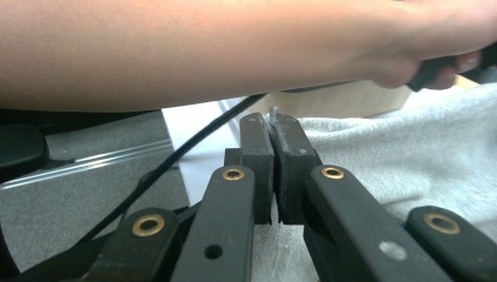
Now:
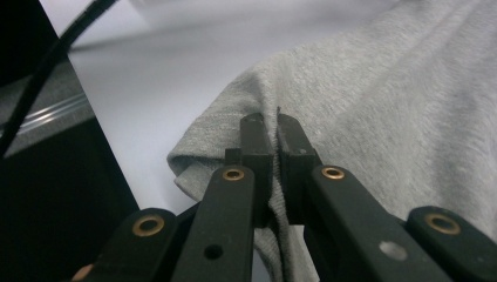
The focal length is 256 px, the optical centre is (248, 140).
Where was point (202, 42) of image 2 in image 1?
hidden
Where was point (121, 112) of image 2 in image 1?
hidden
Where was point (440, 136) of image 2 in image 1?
out of view
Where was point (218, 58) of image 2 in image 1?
hidden
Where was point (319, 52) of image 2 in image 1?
hidden
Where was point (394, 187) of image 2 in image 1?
out of view
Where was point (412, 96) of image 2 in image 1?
out of view
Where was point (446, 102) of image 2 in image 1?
out of view
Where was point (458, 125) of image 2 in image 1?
out of view
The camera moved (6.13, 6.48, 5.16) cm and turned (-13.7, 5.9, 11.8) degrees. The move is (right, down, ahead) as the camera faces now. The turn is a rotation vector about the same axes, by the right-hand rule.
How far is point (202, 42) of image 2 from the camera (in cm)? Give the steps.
In image 1: hidden, so can't triangulate
Depth ≈ 22.3 cm
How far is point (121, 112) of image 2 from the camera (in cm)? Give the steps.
In image 1: hidden, so can't triangulate
Depth ≈ 18.3 cm
